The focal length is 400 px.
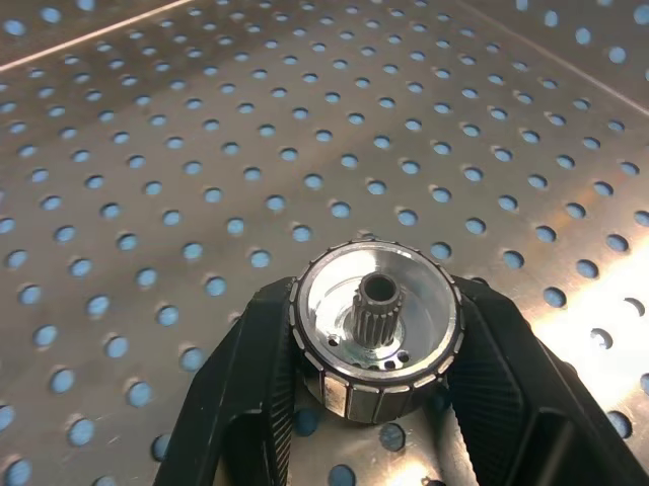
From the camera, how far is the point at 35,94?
0.179m

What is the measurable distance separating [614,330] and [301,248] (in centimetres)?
9.9

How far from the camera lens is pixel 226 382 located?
0.063m

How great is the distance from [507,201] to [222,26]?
6.44 inches

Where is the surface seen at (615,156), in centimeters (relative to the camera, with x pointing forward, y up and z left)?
(15.9, 3.4, -11.9)

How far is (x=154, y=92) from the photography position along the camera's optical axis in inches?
7.11

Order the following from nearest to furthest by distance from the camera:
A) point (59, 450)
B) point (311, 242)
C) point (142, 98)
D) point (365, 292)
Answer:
point (365, 292) < point (59, 450) < point (311, 242) < point (142, 98)

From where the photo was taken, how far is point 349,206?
14.4 cm

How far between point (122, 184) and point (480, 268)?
13.2 cm

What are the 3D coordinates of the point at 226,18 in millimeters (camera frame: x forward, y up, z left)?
(209, 117, 47)

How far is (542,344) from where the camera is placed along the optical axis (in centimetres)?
6.8

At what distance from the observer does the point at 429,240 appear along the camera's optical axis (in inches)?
5.35

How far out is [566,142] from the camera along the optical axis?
163 millimetres

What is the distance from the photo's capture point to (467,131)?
0.166 m

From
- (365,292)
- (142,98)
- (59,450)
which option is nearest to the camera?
(365,292)

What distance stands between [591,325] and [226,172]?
5.22 inches

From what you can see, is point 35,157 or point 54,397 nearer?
point 54,397

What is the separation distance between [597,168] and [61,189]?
0.206m

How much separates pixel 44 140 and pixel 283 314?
14.7cm

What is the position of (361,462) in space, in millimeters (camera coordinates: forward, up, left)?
(97, -54, -11)

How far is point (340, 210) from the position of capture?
0.467 feet

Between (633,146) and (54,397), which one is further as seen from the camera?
(633,146)
